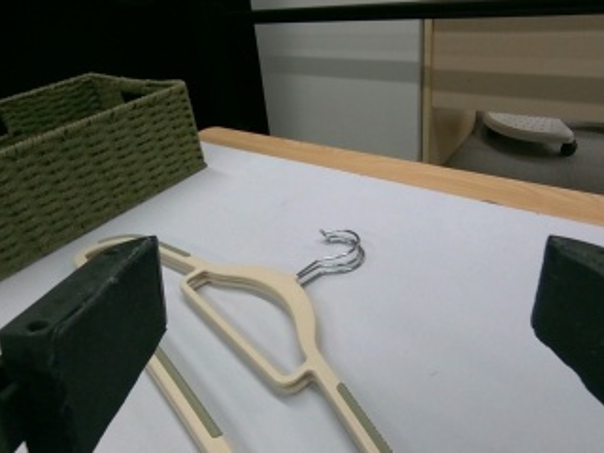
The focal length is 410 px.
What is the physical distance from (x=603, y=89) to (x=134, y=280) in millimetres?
1459

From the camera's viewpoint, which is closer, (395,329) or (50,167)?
(395,329)

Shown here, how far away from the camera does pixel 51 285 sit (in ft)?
1.322

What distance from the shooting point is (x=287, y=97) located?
6.090 feet

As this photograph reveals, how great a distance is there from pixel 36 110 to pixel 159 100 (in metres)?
0.258

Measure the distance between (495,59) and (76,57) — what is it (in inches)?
48.19

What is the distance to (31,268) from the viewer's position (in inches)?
17.14

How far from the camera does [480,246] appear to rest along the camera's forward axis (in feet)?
1.197

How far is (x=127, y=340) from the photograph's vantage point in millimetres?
77

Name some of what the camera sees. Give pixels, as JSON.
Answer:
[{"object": "hangers", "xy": [278, 312]}]

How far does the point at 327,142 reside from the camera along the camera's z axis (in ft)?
6.081

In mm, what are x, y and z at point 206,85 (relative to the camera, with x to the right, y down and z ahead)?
(-329, -488, 1427)

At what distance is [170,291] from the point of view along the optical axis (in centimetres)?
37.6

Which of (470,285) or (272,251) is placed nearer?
(470,285)

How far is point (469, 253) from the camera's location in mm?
359

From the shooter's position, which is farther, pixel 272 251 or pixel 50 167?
pixel 50 167

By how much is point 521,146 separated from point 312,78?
38.32 inches

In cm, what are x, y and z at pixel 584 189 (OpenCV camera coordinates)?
(102.7, -13.4, 145.9)
